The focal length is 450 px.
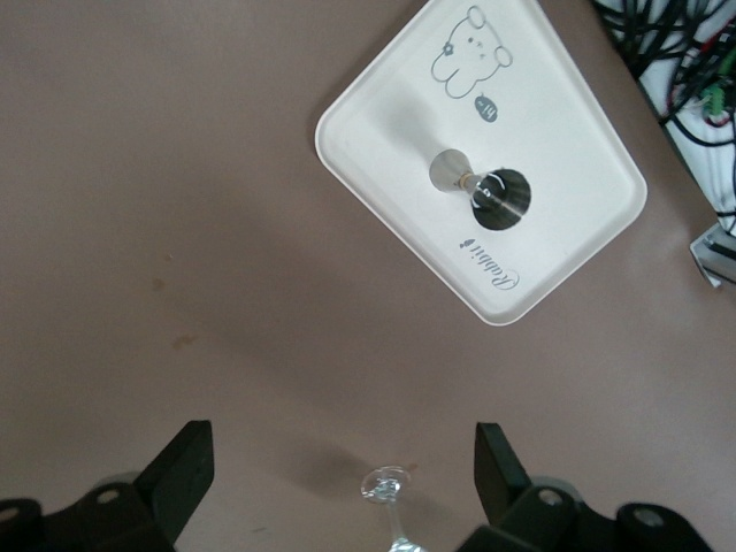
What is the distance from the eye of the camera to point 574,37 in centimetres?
39.6

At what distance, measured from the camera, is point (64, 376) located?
45.6 cm

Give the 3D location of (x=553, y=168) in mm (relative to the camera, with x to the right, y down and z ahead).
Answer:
(183, -113, 447)

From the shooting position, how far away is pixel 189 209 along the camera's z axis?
40.6 cm

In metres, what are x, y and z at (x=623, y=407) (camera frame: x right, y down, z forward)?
(0.353, 0.178, 0.619)

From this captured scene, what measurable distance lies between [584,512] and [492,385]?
47.3 cm

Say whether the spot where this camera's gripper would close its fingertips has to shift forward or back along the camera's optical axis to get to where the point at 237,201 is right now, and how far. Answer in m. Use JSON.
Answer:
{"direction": "forward", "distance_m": 0.245}

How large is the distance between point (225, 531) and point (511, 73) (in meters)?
0.65

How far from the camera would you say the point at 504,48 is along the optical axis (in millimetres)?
390

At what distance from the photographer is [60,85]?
0.35 m

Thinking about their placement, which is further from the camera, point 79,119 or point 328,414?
point 328,414

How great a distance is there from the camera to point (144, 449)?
0.51 m

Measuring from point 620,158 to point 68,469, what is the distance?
69.4 cm

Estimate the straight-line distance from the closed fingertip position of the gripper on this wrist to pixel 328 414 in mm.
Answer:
387

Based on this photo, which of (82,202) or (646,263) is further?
(646,263)

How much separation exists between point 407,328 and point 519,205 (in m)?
0.21

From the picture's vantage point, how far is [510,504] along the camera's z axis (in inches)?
4.45

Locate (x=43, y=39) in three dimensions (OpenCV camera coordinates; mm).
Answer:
(-246, -181, 332)

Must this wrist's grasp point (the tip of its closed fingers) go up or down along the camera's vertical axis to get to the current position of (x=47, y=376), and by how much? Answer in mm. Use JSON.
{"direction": "down", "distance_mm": 36}

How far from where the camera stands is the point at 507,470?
0.12 m

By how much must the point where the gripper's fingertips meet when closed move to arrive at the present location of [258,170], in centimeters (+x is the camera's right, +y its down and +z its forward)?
(-9.2, -16.1, 23.6)

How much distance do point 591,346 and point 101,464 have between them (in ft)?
1.99

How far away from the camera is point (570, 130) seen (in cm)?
43.2

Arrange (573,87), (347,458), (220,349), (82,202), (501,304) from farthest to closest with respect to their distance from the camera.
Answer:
(347,458)
(501,304)
(220,349)
(573,87)
(82,202)

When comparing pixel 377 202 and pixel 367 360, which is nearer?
pixel 377 202

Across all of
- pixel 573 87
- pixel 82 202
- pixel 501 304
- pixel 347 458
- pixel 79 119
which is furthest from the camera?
pixel 347 458

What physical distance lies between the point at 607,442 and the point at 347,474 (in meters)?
0.38
